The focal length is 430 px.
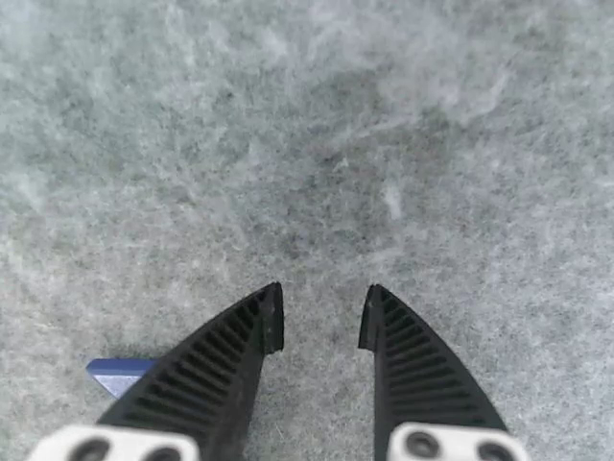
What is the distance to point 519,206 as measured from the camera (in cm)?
13.4

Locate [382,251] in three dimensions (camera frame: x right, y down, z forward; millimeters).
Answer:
(21, 6, 135)

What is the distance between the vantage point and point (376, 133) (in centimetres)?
12.7

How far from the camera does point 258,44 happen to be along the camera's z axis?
0.121 meters

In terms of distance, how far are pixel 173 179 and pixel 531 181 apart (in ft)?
0.353

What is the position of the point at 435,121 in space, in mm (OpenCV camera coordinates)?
(35, -32, 127)

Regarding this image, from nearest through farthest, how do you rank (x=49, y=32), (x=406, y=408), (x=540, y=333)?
(x=406, y=408) < (x=49, y=32) < (x=540, y=333)

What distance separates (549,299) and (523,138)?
52 mm

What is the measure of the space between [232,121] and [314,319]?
0.066 m

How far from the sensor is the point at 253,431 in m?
0.146

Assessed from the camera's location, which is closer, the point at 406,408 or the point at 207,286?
the point at 406,408

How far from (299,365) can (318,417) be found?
0.065 feet

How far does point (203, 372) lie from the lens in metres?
0.092

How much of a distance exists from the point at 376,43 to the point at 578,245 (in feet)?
0.290

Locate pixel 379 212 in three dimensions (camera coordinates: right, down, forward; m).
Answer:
(0.019, -0.006, 0.133)

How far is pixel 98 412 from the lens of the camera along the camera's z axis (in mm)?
144

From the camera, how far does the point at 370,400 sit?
146 mm

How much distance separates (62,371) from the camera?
0.140 m

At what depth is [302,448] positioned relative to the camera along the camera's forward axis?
14.8 cm

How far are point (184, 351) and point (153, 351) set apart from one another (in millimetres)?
51

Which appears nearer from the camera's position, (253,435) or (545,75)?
(545,75)

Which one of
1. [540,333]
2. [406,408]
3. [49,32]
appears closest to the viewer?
[406,408]
